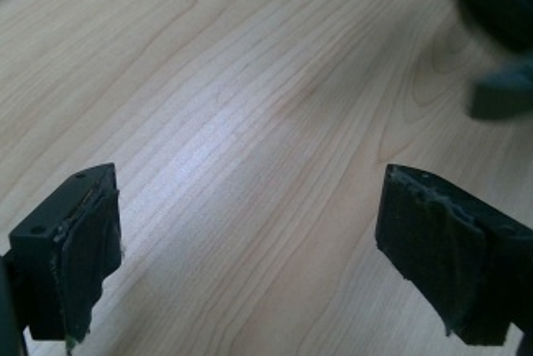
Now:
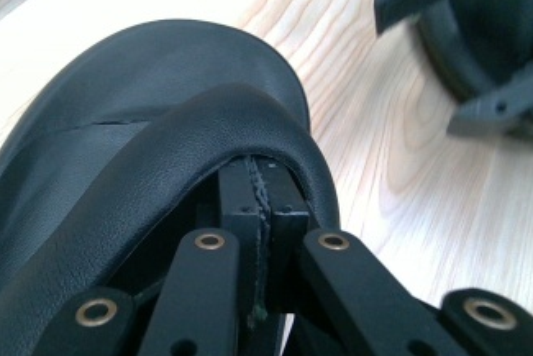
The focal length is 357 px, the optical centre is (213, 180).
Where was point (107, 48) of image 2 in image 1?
out of view
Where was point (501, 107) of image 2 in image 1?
moved
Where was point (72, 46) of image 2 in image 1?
out of view
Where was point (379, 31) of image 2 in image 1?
out of view
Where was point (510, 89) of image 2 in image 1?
moved
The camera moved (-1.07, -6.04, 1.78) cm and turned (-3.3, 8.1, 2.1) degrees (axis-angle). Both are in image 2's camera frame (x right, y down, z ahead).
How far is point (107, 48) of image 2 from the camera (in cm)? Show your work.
Match in image 1: out of view, so can't triangulate
Depth by eye ≈ 16.0 cm
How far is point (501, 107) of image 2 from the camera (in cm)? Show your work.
Match in image 1: it moved, so can't triangulate
Depth by eye ≈ 11.2 cm
